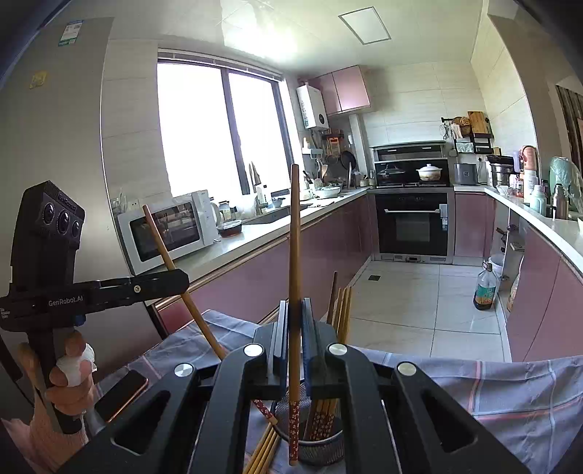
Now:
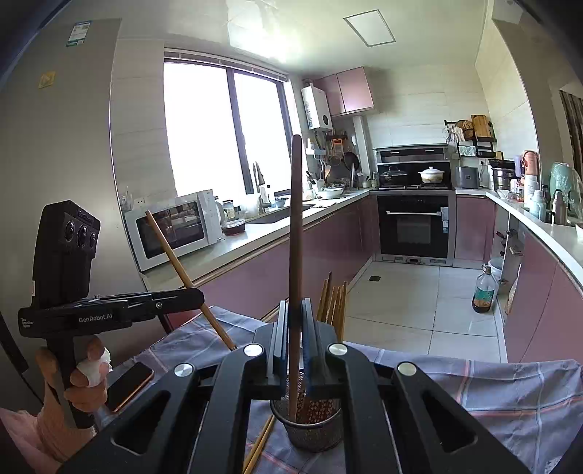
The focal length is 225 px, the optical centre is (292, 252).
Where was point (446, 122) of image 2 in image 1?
[443, 119]
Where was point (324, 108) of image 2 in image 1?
[320, 107]
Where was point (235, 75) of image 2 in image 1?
[230, 75]
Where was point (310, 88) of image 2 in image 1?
[305, 87]
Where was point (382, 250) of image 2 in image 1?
[381, 249]
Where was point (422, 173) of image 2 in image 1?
[419, 171]
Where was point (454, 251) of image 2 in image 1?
[454, 248]
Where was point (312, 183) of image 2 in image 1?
[309, 183]
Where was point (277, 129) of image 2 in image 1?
[272, 129]
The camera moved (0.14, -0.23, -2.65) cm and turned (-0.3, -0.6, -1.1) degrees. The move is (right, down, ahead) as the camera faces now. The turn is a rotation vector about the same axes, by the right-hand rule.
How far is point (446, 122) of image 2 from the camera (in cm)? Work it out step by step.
In image 1: (443, 119)
Lens distortion: too large to triangulate
Depth ≈ 175.3 cm
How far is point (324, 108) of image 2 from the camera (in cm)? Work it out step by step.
In image 1: (320, 107)
Lens distortion: too large to triangulate
Depth ≈ 222.1 cm
